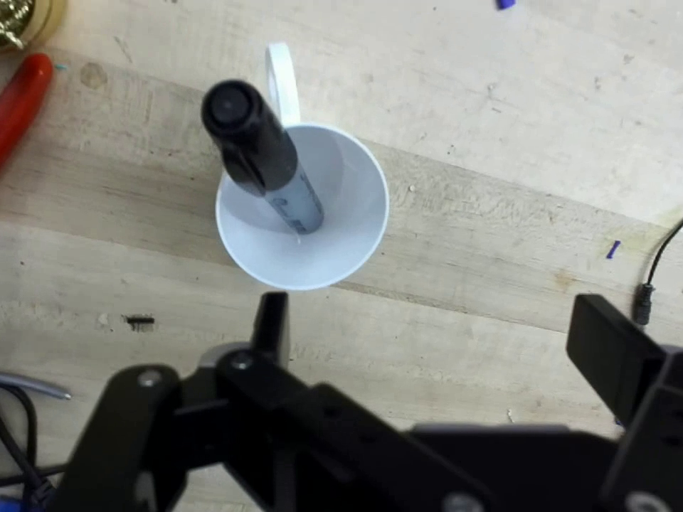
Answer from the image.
distance camera pixel (444, 194)
approx. 32.0 cm
Distance of pixel (374, 372) from the lens?
approx. 36.1 cm
Ranking the white cup located at (349, 205) and the black-capped marker located at (256, 146) by distance from the camera, which comes out farther?
the white cup
